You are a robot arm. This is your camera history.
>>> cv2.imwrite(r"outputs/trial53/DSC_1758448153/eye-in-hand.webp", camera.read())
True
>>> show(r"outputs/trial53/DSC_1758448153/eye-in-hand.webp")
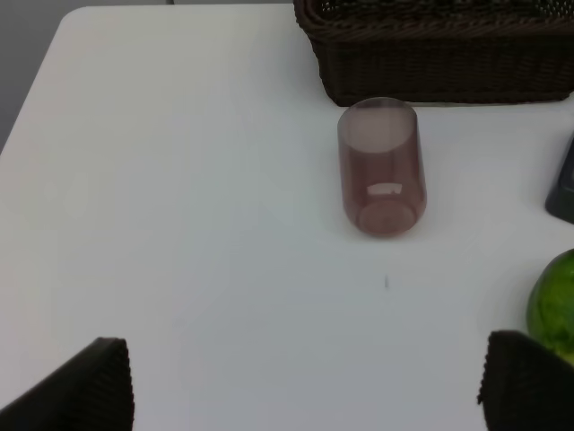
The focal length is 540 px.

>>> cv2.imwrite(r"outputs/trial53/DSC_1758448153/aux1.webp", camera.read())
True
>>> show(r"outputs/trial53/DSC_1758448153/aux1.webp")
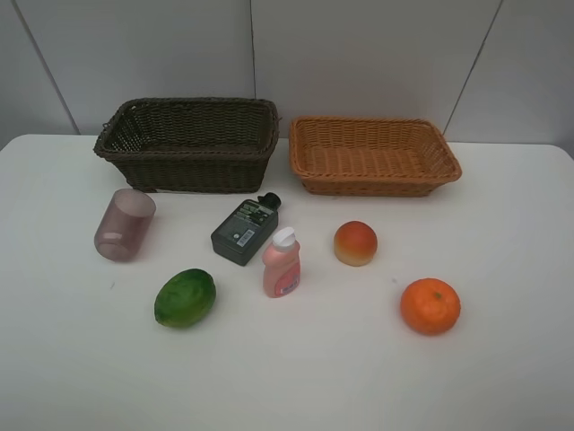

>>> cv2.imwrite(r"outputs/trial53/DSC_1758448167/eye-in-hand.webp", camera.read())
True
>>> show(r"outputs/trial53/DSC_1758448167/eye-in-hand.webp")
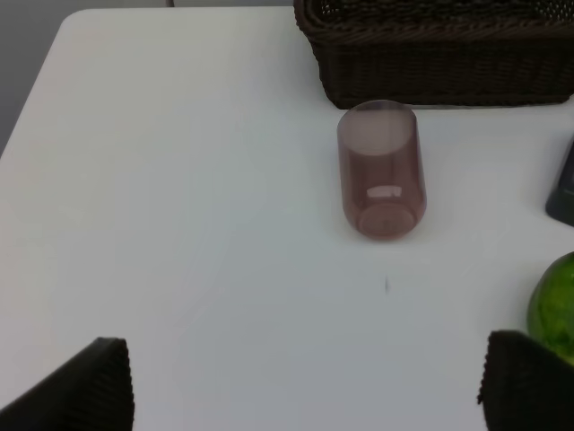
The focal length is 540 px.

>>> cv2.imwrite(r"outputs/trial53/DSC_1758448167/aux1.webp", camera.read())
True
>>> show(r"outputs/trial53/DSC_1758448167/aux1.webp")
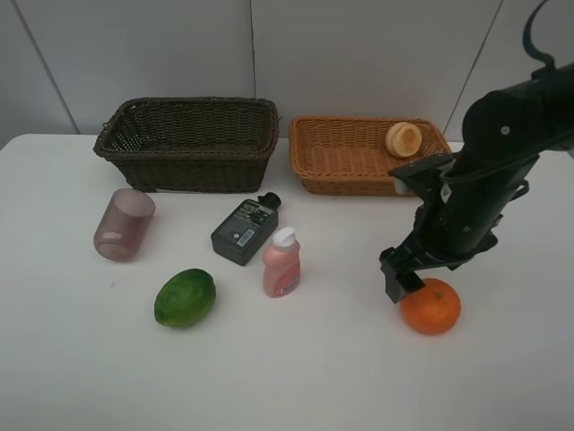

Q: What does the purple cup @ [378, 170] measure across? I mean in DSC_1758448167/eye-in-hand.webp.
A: 61 mm
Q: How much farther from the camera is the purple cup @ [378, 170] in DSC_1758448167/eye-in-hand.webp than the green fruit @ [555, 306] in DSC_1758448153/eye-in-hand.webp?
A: 62 mm
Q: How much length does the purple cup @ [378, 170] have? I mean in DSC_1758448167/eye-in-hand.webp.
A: 112 mm
